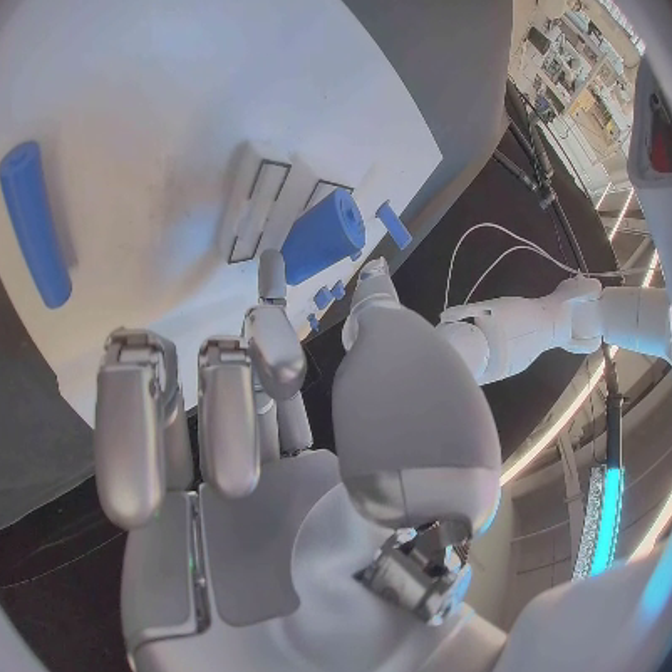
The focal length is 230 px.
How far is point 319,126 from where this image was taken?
10.1cm

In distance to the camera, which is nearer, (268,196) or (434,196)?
(268,196)

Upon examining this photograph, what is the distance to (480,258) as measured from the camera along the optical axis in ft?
1.917

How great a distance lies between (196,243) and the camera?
10.3 centimetres

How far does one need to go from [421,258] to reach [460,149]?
38.2 centimetres

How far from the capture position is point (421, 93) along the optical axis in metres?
0.129

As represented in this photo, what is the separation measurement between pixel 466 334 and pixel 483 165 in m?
0.468

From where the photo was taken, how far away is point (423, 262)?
2.141 ft

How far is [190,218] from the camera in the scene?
0.290ft

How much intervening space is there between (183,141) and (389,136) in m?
0.149

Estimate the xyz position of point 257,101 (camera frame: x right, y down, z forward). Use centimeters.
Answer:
(-3.1, -7.7, 6.9)

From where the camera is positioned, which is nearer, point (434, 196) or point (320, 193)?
point (320, 193)

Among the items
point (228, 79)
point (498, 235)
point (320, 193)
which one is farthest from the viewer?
point (498, 235)

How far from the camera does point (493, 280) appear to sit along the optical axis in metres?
0.580

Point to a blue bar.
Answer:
(34, 220)

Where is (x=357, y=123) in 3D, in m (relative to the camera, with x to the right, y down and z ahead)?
(0.016, -0.106, 0.117)

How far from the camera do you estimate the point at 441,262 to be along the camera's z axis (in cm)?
63.1

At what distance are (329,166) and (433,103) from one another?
118 millimetres
